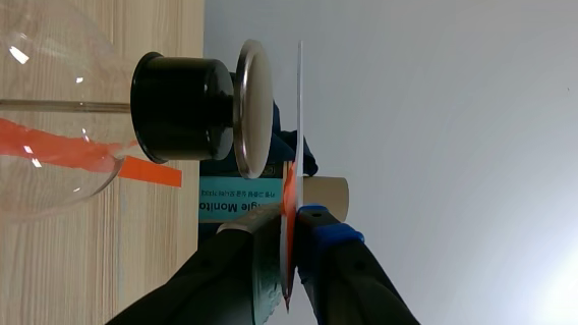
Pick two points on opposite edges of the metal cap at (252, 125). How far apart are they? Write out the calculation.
Physical size ~ 4.8 cm
Opposite edges: (252, 41), (252, 177)
Size in the image = 177 - 41 = 136 px
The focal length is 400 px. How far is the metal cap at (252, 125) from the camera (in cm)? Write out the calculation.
Distance = focal length * physical size / size in the image = 400 * 4.8 / 136 = 14.1 cm
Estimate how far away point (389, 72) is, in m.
1.040
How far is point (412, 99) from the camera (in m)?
1.086
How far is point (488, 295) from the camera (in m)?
1.651
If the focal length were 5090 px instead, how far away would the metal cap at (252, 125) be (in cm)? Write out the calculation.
Distance = focal length * physical size / size in the image = 5090 * 4.8 / 136 = 179.6 cm
